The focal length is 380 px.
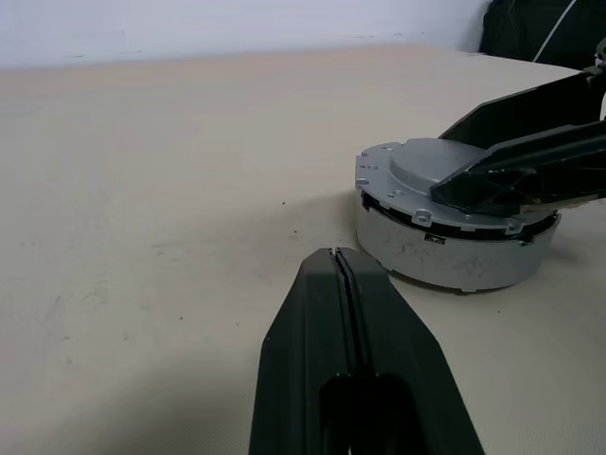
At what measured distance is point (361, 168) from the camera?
18.8cm

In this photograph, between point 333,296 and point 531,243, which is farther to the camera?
point 531,243

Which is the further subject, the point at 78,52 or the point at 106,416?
the point at 78,52

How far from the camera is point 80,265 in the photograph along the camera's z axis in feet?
0.581

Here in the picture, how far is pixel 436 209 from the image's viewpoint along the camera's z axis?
15.4 cm

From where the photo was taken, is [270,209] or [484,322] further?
[270,209]

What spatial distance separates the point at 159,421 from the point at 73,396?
32 millimetres

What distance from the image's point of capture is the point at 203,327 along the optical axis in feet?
0.472

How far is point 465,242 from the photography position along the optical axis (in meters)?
0.152

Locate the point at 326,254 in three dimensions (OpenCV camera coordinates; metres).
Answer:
(0.006, 0.006, 0.097)

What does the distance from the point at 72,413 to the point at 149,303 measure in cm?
4.9

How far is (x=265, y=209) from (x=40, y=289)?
116 mm

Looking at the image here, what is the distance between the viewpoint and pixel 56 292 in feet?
0.530

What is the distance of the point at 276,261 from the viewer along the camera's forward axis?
0.179m

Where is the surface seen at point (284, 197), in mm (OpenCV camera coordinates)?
(-12, -20, 232)

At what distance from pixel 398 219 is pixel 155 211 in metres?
0.139

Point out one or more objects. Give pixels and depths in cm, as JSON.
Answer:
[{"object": "motor housing", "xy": [445, 250], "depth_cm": 15.6}]

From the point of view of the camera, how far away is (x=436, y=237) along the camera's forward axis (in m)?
0.155
